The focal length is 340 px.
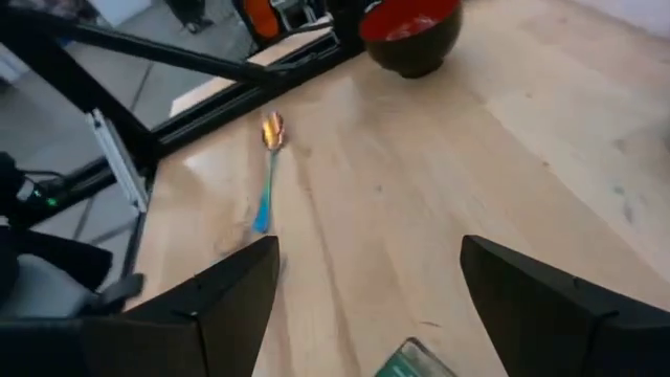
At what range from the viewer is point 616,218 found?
21.9 centimetres

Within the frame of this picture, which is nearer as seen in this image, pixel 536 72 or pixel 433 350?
pixel 433 350

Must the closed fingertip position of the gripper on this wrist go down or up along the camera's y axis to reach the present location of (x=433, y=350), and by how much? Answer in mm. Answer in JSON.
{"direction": "down", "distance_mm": 83}

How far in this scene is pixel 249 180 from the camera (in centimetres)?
40.3

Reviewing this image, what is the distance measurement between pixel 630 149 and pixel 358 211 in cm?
21.0

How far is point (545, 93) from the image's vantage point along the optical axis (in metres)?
0.305

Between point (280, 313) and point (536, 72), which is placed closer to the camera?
point (280, 313)

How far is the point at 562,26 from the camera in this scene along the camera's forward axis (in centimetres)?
35.2

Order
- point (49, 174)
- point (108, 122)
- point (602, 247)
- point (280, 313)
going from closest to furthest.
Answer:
point (602, 247), point (280, 313), point (108, 122), point (49, 174)

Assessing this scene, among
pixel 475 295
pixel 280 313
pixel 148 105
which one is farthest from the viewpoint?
pixel 148 105

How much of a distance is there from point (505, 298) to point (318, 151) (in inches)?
12.42

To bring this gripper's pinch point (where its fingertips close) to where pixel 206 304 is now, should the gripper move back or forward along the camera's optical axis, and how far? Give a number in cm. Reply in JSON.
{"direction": "back", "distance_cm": 4.6}

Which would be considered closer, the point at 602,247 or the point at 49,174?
the point at 602,247

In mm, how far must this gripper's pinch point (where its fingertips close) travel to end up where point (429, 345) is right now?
143

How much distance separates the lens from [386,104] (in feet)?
1.275

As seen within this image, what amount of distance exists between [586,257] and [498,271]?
0.174 m

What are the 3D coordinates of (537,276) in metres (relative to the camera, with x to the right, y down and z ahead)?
(0.044, 0.019, 0.074)

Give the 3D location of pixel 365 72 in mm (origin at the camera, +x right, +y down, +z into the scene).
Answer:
(39, -155, 447)

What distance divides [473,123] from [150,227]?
39.4 centimetres

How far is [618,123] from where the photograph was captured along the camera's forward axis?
26.0 centimetres

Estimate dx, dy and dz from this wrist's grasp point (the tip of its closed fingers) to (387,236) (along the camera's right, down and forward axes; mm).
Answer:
(32, 19, 171)

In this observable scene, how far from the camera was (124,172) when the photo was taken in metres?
0.454

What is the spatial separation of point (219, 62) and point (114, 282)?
301 mm

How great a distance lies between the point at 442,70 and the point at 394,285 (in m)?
0.259

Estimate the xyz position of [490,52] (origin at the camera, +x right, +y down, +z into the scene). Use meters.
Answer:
(0.170, -0.152, 0.372)

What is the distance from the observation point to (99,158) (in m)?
0.554

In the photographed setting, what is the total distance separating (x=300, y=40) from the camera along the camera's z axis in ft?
1.815
